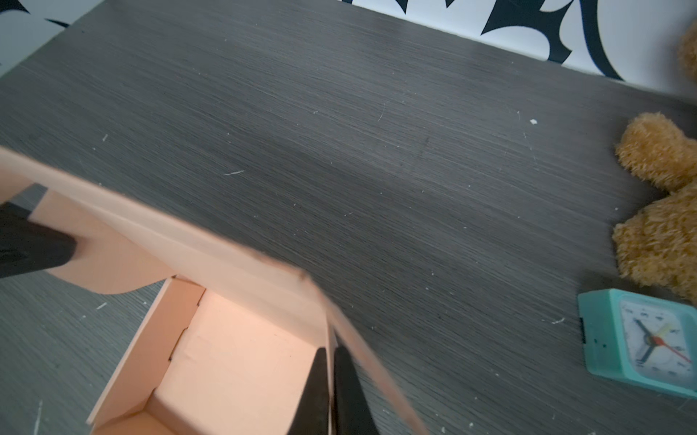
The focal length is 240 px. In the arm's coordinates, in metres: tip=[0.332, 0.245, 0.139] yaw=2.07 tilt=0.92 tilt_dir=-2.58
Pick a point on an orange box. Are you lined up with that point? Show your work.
Orange box: pixel (240, 319)
Spot straight below the gripper: (343, 352)
Gap right in the picture ≈ -0.091 m
Gap up in the picture ≈ 0.026 m
Picture right, in the arm's axes = (cos(yaw), sin(yaw)) = (cos(2.07), sin(2.07)) = (-0.479, 0.878)
Picture up, in the arm's axes = (-sin(yaw), cos(yaw)) = (-0.878, -0.479)
Move = gap right * picture right + gap up * picture up = -0.091 * (-0.479, 0.878) + 0.026 * (-0.878, -0.479) = (0.021, -0.092) m
New position = tip + move = (0.332, 0.245) + (0.021, -0.092) = (0.353, 0.153) m
Length of the move = sqrt(0.021^2 + (-0.092)^2) = 0.094 m
Lined up (within 0.02 m)? 0.094 >= 0.02, so no
